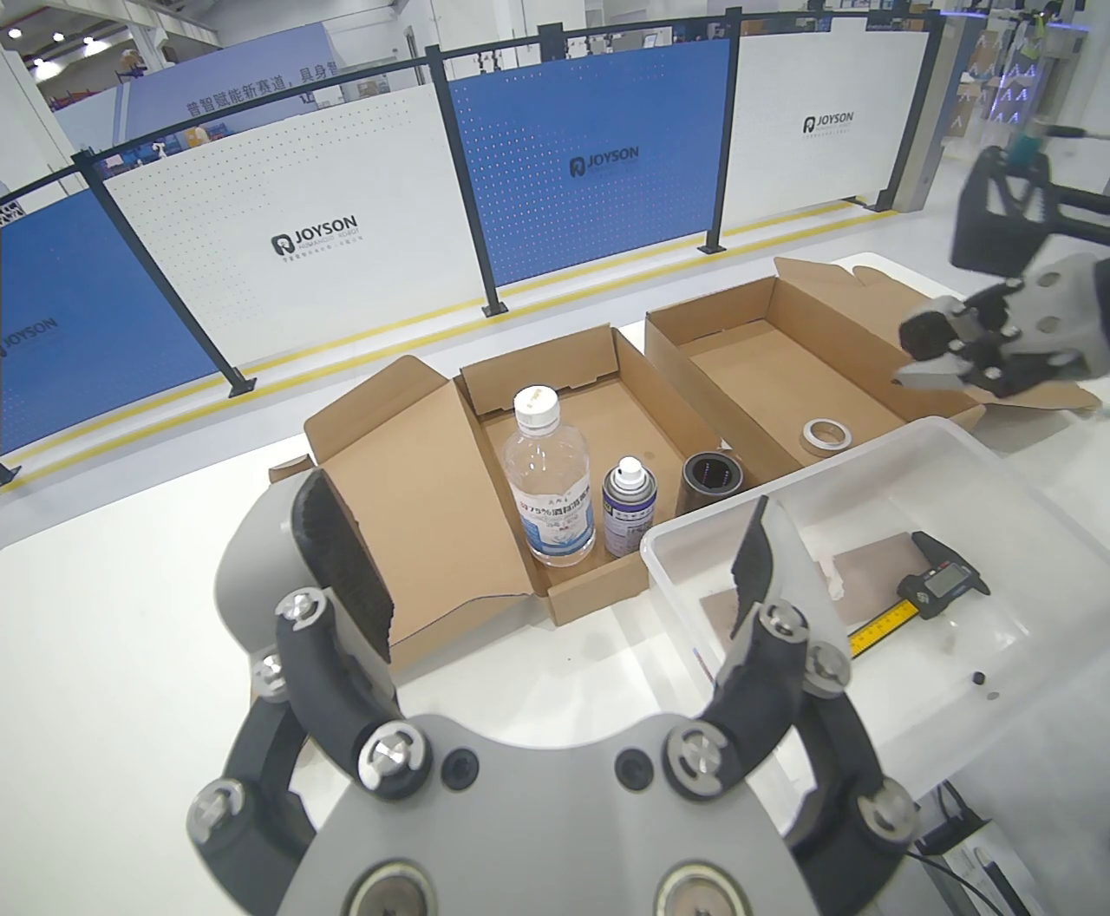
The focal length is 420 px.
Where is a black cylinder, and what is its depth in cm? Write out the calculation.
Pixel: (706, 481)
Endpoints: (679, 488), (740, 464)
Apparent span = sqrt((740 - 679)^2 + (488 - 464)^2) = 66 px
Actual span: about 5.7 cm
Depth = focal length * actual span / apparent span = 420 * 5.7 / 66 = 36.3 cm
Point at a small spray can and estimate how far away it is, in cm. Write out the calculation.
Pixel: (625, 507)
Endpoints: (603, 507), (655, 507)
Apparent span = 655 - 603 = 52 px
Actual span: about 4.2 cm
Depth = focal length * actual span / apparent span = 420 * 4.2 / 52 = 33.9 cm
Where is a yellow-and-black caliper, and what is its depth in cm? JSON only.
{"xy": [928, 590], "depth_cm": 32.5}
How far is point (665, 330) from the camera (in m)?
0.58
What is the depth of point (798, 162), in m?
2.37
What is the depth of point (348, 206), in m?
1.89
